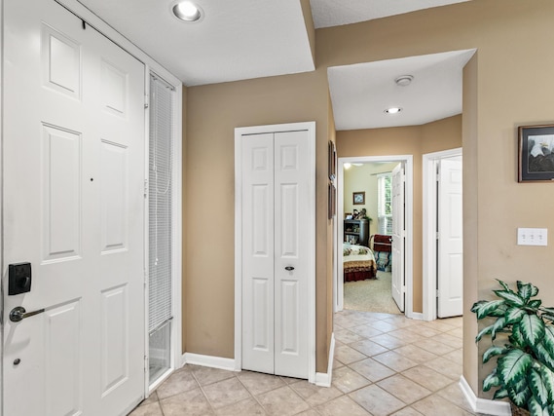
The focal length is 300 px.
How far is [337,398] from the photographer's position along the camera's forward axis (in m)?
2.21

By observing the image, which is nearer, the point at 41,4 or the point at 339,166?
the point at 41,4

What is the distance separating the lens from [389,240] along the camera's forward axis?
6.98m

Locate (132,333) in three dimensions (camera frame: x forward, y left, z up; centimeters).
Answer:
(203, 101, -87)

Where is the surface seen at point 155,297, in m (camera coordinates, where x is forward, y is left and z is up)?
(2.33, 0.97, -0.71)

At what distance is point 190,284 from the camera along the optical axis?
2.72 meters

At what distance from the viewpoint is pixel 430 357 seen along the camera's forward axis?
291 cm

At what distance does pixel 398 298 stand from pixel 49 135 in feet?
14.5

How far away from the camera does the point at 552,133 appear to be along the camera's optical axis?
6.61 ft

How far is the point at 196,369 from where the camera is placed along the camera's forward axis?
2582mm

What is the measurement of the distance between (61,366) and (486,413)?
8.79ft

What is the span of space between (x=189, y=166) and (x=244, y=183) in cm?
59

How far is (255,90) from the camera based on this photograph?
8.43ft

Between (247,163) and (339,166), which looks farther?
(339,166)

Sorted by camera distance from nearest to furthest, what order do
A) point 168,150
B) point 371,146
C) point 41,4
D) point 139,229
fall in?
point 41,4 → point 139,229 → point 168,150 → point 371,146

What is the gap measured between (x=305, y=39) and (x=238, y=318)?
2.21m

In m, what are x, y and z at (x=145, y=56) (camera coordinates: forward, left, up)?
(2.13, 0.96, 1.10)

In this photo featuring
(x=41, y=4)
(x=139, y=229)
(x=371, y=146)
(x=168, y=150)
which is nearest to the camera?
(x=41, y=4)

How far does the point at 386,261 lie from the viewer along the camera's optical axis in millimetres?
6991

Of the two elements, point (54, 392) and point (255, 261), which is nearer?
point (54, 392)

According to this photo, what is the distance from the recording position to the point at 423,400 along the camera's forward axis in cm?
223

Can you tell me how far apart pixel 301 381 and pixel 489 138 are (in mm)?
2285

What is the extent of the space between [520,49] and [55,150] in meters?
2.94
